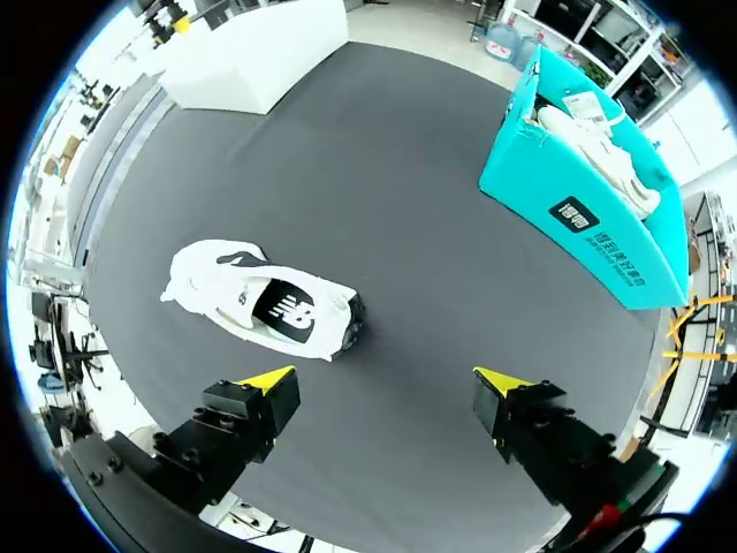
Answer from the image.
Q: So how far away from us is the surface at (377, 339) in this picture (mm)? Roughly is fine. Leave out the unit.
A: 292
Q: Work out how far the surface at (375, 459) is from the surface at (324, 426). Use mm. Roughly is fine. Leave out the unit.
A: 87
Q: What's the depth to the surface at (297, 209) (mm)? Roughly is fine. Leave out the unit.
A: 309
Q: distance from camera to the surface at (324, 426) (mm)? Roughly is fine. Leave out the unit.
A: 279
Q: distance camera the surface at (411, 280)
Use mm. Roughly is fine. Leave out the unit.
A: 299
